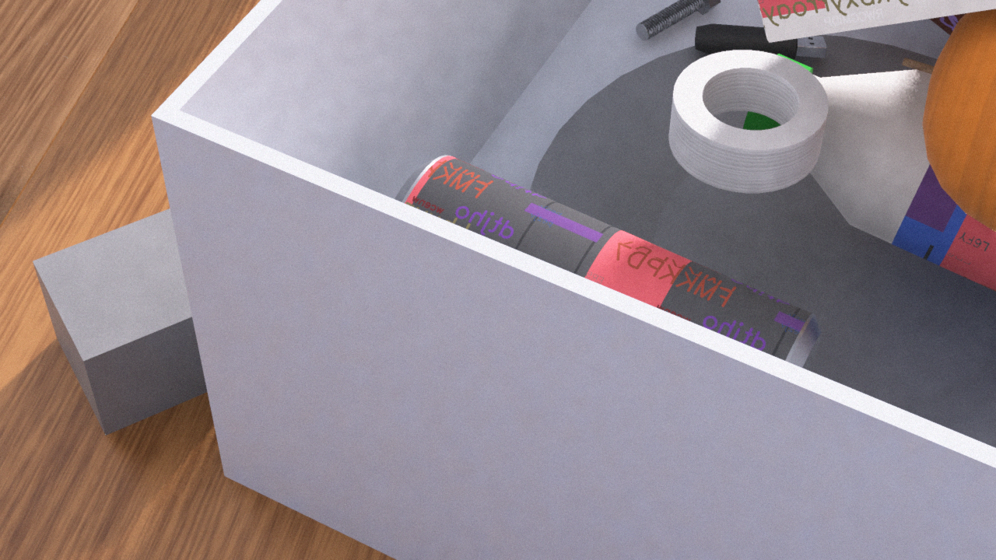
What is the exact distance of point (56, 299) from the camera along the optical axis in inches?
20.65

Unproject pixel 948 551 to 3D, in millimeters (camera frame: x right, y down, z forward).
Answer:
(105, 63, 369)

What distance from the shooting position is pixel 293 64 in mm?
452

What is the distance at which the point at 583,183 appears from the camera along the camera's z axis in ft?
1.971

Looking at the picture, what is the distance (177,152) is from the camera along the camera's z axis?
0.407 m

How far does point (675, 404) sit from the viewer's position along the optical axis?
0.381 meters

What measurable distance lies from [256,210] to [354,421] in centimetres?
8.3

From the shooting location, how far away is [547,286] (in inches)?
14.64

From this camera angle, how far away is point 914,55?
25.47 inches

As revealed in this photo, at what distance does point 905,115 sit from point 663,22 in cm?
16.1

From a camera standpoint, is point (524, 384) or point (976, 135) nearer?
point (524, 384)

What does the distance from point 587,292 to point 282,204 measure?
0.279 feet

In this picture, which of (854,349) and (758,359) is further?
(854,349)

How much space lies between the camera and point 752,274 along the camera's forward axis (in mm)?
586

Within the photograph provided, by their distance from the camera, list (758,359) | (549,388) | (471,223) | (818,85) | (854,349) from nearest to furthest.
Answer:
(758,359), (549,388), (471,223), (818,85), (854,349)

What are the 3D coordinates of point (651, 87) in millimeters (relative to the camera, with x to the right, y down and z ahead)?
(61, -77, 633)

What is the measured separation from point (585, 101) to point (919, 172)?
6.42 inches
